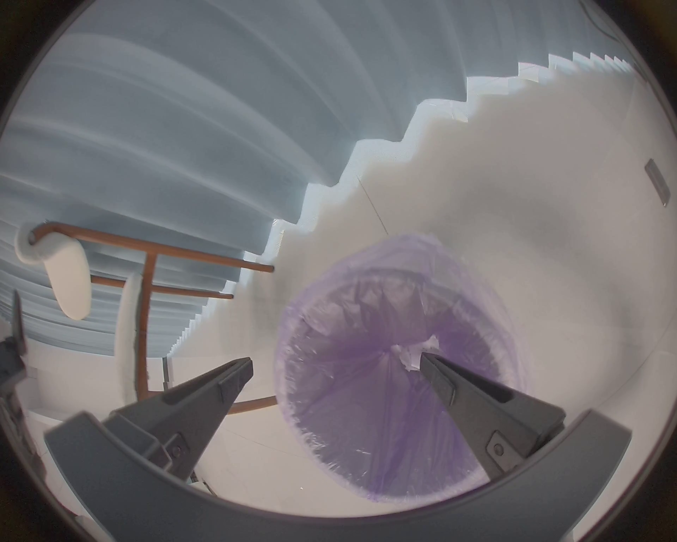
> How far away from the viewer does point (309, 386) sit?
197 mm
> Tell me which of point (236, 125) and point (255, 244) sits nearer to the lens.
Point (236, 125)
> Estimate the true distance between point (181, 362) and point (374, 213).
2125 mm
